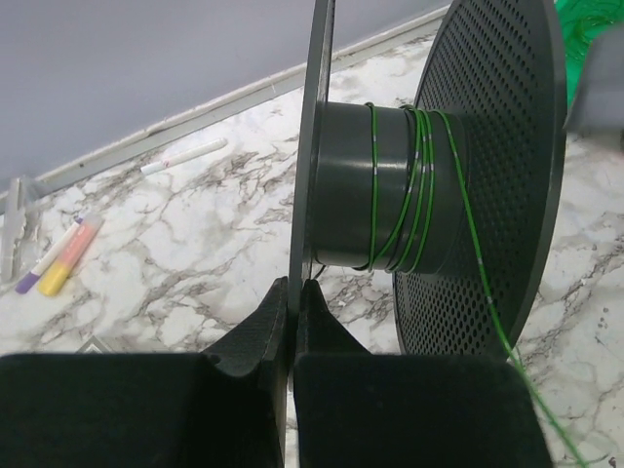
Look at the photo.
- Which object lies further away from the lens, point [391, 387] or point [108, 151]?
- Point [108, 151].
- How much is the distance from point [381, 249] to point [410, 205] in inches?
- 0.9 inches.
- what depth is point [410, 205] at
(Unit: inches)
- 6.2 inches.
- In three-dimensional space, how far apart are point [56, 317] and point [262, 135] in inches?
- 14.4 inches.
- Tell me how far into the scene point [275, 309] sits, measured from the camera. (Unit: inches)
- 4.2 inches.
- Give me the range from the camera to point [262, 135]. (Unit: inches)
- 21.0 inches.
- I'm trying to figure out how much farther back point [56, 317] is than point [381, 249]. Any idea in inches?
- 12.9 inches.
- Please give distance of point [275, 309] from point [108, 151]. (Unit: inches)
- 22.0 inches.
